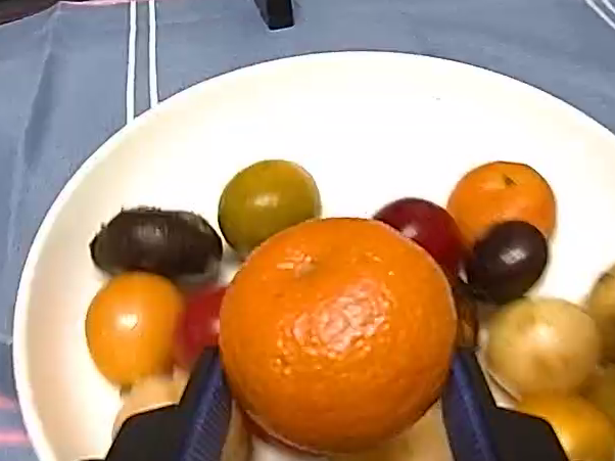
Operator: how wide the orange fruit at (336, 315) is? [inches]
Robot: 1.6 in
